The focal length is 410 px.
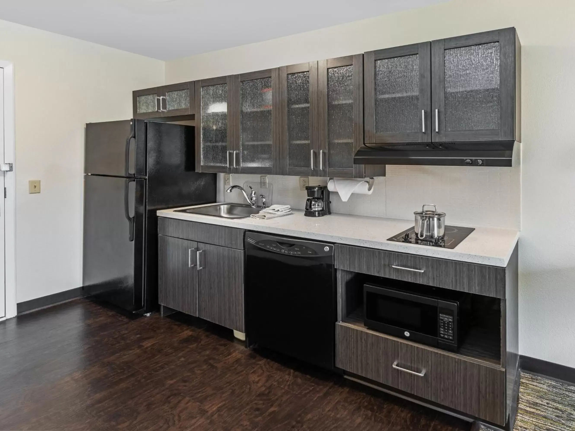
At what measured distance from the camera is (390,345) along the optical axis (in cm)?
221

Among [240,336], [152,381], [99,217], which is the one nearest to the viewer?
[152,381]

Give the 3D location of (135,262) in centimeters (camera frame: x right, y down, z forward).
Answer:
(-125, 38, 333)

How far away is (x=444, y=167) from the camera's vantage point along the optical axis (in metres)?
2.74

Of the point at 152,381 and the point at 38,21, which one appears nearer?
the point at 152,381

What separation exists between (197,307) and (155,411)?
1.04 metres

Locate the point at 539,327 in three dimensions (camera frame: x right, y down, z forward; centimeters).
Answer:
(156, 70, 256)

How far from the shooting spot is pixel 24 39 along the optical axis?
10.8 ft

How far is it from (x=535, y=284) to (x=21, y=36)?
422cm

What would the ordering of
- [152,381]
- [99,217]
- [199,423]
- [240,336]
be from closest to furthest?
[199,423] → [152,381] → [240,336] → [99,217]

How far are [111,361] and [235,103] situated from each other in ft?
6.84

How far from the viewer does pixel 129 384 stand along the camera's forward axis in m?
2.39

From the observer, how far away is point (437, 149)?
7.97 feet

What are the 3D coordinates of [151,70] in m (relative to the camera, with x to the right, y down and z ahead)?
(-1.45, -1.54, 4.32)

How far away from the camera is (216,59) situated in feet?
13.1

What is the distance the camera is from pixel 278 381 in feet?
8.06

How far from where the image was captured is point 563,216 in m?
2.43

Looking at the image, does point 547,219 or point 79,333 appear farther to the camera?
point 79,333

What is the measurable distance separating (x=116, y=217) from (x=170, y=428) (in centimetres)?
199

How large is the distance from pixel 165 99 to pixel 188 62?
2.26ft

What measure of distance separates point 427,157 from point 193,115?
7.74 feet

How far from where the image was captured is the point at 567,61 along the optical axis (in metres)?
2.35

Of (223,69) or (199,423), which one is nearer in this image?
(199,423)
